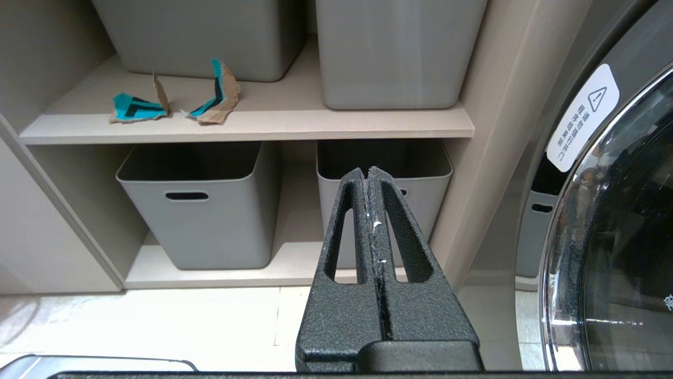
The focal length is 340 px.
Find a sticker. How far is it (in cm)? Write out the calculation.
Position in the image: (597, 99)
Endpoints: (551, 161), (613, 77)
Size in the image = √((613 - 551)² + (161 - 77)²) = 104 px
Real size ≈ 9.7 cm
Distance = focal length × real size / size in the image = 340 × 9.7 / 104 = 31.7 cm
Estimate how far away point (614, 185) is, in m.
0.291
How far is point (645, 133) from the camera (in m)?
0.258
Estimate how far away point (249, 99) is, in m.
0.610
